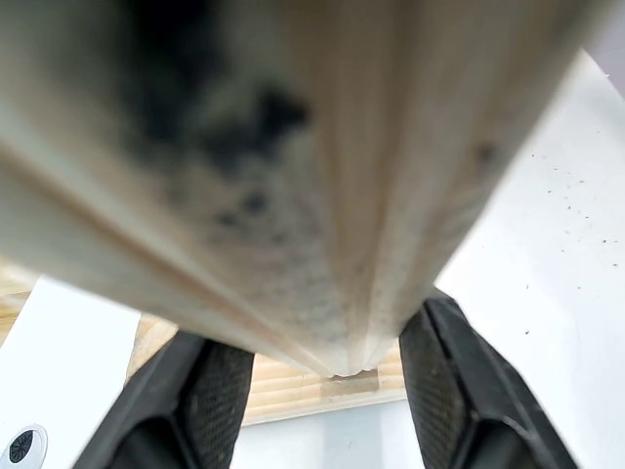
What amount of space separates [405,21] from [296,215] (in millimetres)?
25

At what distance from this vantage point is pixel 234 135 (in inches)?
1.32

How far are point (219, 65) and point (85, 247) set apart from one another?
31 mm

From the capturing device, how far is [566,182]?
23.6 cm

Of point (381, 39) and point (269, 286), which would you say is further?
point (269, 286)

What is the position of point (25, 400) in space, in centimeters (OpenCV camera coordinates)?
(-28.0, 13.6, 27.4)

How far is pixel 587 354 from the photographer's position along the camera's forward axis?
0.177m

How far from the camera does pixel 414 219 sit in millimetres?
48

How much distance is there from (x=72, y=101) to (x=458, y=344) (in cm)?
7.2

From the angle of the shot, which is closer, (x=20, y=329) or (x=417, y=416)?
(x=417, y=416)

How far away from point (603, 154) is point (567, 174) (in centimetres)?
3.5

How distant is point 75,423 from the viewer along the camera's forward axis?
0.248 metres

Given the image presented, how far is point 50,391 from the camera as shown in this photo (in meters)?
0.272

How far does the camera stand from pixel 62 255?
4.2cm

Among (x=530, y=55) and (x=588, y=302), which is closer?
(x=530, y=55)

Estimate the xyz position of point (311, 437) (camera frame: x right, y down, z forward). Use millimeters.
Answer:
(-6, 117, 192)

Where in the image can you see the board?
(293, 391)

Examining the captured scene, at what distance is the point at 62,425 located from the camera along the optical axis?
0.251 meters
